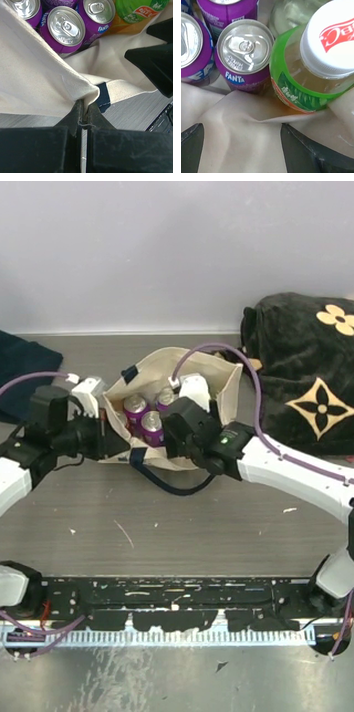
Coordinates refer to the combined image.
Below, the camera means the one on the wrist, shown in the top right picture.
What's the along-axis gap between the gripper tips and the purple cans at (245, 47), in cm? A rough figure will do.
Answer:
Looking down the gripper's axis, the fingertips are behind the purple cans at (245, 47) by 7 centimeters.
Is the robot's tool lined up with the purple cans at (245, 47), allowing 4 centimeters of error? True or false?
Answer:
true
